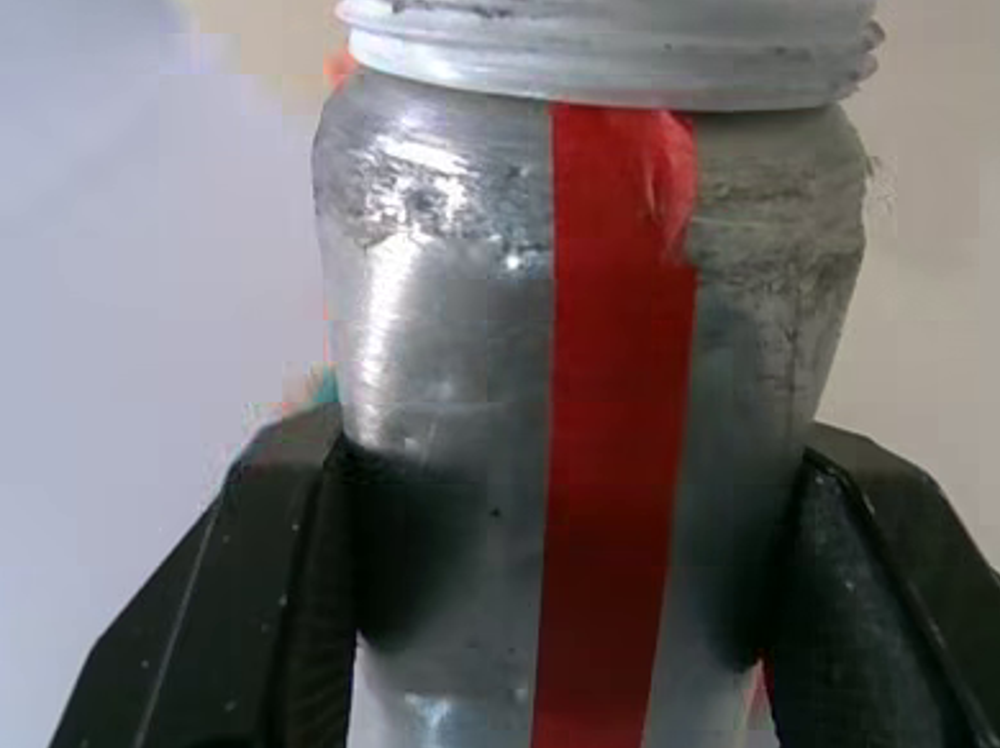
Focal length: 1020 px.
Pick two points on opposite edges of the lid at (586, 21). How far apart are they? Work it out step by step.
Real size ≈ 3.7 cm
Opposite edges: (342, 3), (876, 44)
Size in pixels = √((876 - 342)² + (44 - 3)²) = 536 px
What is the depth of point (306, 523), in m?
0.073
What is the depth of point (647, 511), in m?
0.073
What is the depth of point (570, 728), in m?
0.082
